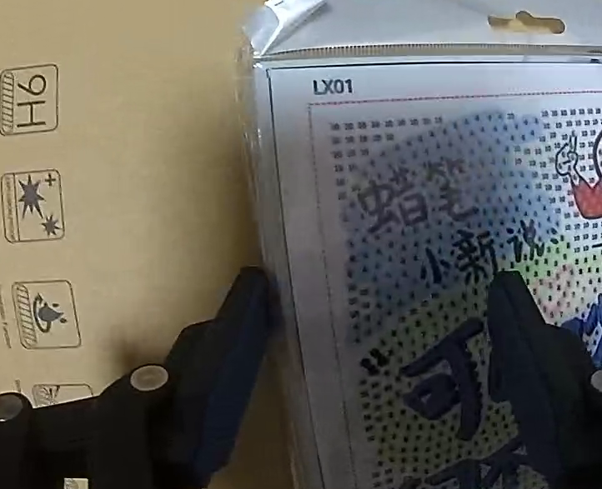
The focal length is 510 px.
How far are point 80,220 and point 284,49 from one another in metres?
0.075

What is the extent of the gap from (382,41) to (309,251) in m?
0.055

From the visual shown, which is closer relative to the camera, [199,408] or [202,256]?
[199,408]

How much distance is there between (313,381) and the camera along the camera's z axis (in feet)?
0.413

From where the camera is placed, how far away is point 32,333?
5.36 inches

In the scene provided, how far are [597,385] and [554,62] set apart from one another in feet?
0.321

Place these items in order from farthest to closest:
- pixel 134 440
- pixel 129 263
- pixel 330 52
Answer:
pixel 129 263, pixel 330 52, pixel 134 440

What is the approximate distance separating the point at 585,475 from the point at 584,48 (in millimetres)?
123

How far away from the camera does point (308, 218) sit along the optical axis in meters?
0.116

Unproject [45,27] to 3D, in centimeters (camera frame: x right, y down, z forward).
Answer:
(-8.0, -6.1, 13.1)

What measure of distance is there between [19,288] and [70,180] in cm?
3.6

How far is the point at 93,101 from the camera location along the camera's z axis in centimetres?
13.5

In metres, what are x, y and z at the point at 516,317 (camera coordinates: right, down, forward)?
(0.043, 0.016, 0.097)

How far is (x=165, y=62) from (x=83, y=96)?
0.086 ft

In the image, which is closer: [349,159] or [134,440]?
[134,440]

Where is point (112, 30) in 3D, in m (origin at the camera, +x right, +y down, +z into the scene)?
(-0.058, -0.060, 0.135)

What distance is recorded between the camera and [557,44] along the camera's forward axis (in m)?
0.127

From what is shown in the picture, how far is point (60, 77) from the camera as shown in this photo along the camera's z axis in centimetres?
13.3

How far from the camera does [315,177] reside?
11.6 centimetres

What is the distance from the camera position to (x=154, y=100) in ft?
0.452

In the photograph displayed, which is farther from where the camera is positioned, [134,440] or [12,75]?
[12,75]

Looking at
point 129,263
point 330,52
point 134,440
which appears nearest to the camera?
point 134,440

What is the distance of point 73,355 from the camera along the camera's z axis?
0.139 metres
